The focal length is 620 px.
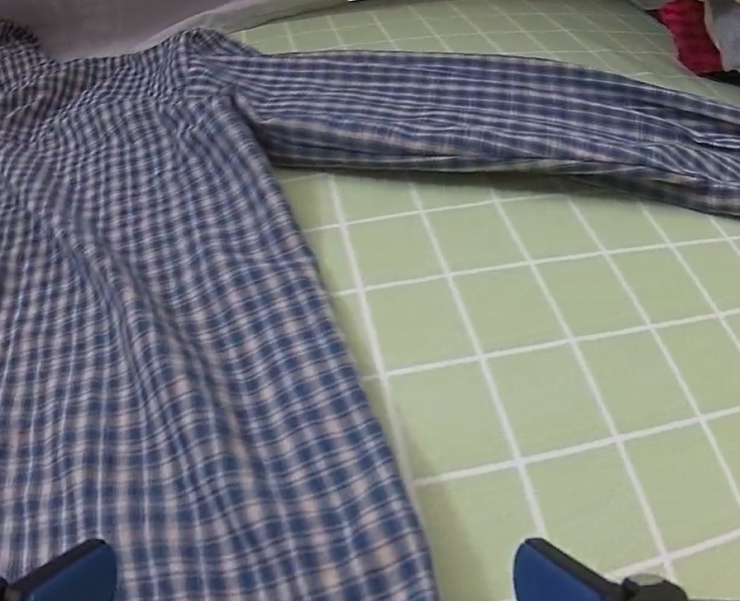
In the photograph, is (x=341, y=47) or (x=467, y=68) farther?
(x=341, y=47)

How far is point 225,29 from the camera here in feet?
1.685

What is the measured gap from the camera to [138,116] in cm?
36.5

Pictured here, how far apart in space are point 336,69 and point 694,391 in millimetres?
307

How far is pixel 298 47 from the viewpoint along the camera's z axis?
47.1cm

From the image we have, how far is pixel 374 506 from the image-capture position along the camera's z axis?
0.579 feet

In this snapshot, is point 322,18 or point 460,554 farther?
point 322,18

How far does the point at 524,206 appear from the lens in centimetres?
30.2

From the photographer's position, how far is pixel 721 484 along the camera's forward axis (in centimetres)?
19.0

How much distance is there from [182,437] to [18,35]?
500mm

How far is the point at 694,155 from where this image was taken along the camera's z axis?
29.9 centimetres

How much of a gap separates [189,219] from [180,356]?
0.103m

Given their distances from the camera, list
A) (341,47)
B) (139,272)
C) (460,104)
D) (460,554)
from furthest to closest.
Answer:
(341,47), (460,104), (139,272), (460,554)

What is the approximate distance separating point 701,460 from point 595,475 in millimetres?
44

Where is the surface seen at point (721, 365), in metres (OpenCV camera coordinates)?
(0.147, 0.022, 0.227)

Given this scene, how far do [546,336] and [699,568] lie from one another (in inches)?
4.29

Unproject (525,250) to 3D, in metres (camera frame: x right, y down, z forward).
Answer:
(0.071, -0.024, 0.279)

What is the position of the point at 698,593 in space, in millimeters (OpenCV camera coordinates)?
(109, 90, 163)

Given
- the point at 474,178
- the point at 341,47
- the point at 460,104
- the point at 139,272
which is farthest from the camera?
the point at 341,47

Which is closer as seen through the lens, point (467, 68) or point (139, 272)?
point (139, 272)

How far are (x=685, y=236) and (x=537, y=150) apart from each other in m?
0.087

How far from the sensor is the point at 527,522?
0.616 ft

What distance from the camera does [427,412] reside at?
22.0 cm
